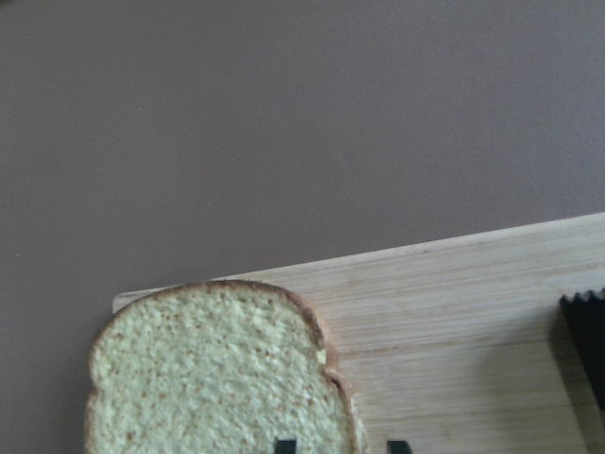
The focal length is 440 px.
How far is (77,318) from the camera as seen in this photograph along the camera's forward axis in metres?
0.228

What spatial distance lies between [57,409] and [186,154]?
5.77 inches

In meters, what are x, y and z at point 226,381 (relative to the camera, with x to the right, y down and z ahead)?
(-0.025, 0.051, 0.143)

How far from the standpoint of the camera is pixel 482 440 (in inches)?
6.09

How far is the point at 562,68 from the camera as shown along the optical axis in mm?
183

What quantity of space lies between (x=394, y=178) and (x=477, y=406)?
9.6 cm

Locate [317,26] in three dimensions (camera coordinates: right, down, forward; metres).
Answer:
(0.007, -0.099, 0.216)

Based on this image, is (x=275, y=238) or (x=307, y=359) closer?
(x=307, y=359)

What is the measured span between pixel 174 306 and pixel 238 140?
96 mm

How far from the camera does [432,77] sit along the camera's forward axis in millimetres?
197

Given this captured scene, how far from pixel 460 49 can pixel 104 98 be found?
0.189 meters

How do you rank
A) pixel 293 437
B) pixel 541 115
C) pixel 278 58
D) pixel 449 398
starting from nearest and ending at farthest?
pixel 293 437, pixel 449 398, pixel 541 115, pixel 278 58

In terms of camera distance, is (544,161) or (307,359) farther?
(544,161)

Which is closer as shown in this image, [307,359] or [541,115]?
[307,359]

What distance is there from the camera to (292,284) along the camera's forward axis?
7.26 inches

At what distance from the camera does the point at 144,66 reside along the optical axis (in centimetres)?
24.1

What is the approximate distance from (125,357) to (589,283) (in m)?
0.167

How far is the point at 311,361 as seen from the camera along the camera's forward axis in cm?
14.1

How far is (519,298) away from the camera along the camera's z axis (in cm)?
15.9

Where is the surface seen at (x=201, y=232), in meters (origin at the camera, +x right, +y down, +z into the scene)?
(-0.050, 0.003, 0.216)

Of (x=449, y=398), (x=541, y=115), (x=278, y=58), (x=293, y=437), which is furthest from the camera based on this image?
(x=278, y=58)

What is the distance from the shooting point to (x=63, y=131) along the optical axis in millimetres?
250

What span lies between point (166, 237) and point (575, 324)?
17.8 centimetres
